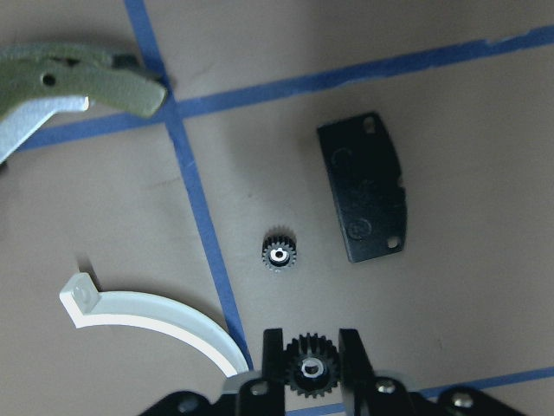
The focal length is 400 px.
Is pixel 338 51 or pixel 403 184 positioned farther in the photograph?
pixel 403 184

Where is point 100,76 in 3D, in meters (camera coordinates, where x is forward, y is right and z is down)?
(0.188, -0.085, -0.062)

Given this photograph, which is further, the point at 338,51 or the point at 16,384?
the point at 16,384

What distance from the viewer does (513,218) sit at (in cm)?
25.1

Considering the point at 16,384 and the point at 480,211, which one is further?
the point at 16,384

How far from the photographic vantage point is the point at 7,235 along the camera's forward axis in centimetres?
24.6

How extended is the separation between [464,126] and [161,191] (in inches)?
7.07

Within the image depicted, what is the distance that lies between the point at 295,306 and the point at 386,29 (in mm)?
177

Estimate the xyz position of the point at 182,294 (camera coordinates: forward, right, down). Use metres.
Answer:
(0.265, -0.065, 0.057)

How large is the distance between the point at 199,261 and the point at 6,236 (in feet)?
0.390

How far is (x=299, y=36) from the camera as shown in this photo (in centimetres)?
20.9

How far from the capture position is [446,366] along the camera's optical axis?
0.963ft

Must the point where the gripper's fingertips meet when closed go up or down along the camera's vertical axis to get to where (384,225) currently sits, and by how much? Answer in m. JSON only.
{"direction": "up", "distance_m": 0.047}

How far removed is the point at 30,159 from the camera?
229mm

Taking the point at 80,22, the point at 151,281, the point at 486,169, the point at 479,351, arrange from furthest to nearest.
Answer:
1. the point at 479,351
2. the point at 151,281
3. the point at 486,169
4. the point at 80,22

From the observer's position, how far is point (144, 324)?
247 mm

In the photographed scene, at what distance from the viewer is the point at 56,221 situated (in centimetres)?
24.3

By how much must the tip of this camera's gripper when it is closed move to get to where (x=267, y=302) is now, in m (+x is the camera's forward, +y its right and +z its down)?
(0.108, -0.021, 0.005)

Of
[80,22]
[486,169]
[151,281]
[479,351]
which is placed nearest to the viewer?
[80,22]

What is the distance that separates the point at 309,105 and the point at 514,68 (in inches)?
4.46

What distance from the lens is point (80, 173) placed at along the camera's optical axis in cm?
23.3

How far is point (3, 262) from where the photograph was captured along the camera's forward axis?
252 millimetres

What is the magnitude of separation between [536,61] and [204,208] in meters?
0.203

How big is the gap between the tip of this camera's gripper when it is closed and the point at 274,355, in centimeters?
3.0

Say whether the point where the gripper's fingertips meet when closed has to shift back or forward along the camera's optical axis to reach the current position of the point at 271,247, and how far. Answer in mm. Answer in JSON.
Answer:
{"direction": "forward", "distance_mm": 84}

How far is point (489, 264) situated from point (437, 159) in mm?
84

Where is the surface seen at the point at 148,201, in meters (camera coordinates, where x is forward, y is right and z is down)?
(0.240, -0.079, -0.003)
